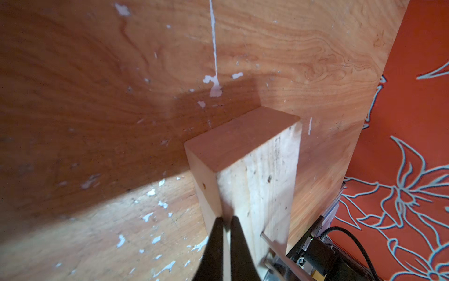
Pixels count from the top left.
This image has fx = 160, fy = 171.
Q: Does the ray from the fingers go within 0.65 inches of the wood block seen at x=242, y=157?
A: No.
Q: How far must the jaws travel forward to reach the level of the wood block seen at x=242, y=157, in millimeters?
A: 8 millimeters.
